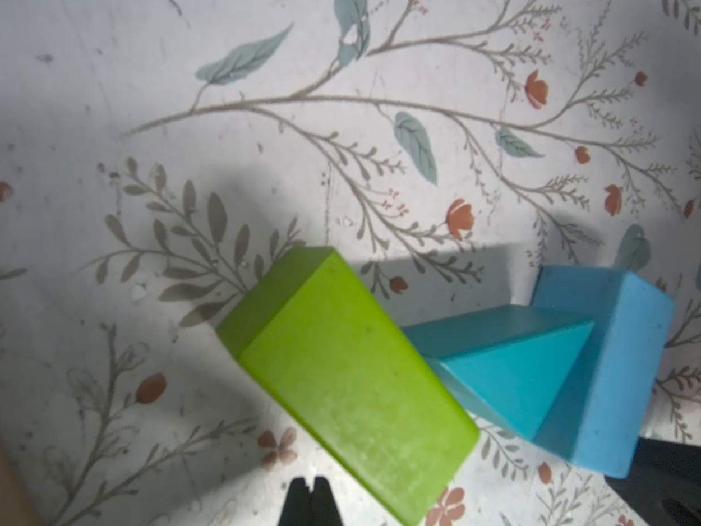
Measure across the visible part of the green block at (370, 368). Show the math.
True span ≈ 2.8 cm
Opposite edges: (309, 431), (404, 335)
Apparent span = √((404 − 309)² + (431 − 335)²) = 135 px
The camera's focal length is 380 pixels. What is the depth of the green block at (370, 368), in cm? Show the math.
Distance = focal length × true span / apparent span = 380 × 2.8 / 135 = 7.9 cm
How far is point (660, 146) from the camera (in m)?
0.16
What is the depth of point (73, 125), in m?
0.08
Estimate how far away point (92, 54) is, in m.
0.08
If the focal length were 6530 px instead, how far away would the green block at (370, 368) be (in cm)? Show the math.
Distance = focal length × true span / apparent span = 6530 × 2.8 / 135 = 135.4 cm
